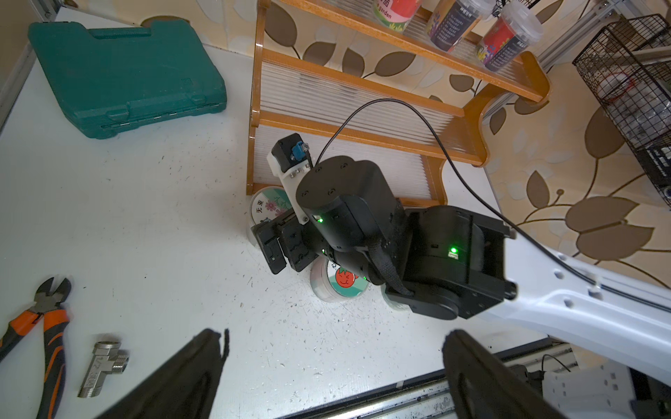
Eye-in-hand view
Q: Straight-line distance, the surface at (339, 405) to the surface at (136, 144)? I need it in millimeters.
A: 544
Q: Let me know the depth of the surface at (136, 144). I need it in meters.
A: 0.41
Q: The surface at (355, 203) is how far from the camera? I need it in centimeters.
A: 18
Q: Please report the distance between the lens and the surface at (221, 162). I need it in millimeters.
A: 459
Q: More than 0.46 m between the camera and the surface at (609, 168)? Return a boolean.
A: True
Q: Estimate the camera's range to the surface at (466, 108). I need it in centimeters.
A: 55
